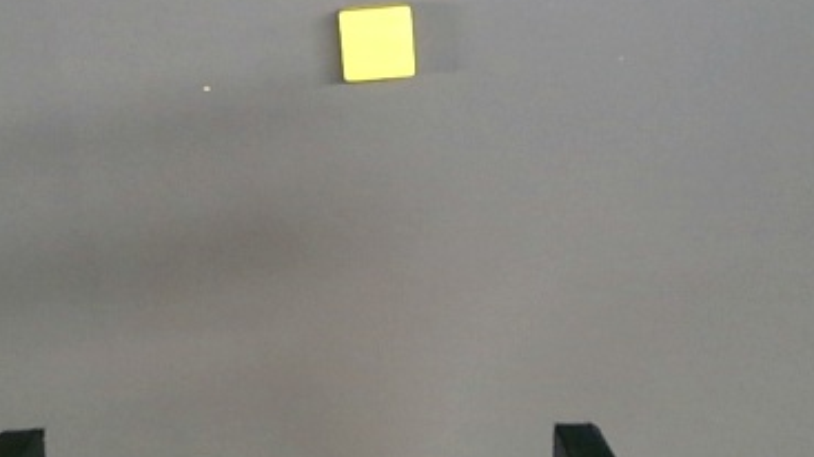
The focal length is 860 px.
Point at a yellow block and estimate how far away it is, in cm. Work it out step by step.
Location: (380, 47)
Opposite edges: (374, 8), (380, 79)
Size in the image = √((380 − 374)² + (79 − 8)²) = 71 px
Physical size ≈ 4.9 cm
Depth = focal length × physical size ÷ size in the image = 860 × 4.9 ÷ 71 = 59.4 cm
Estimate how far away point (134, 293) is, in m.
0.685
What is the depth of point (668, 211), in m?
0.666
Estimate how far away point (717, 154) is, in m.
0.657
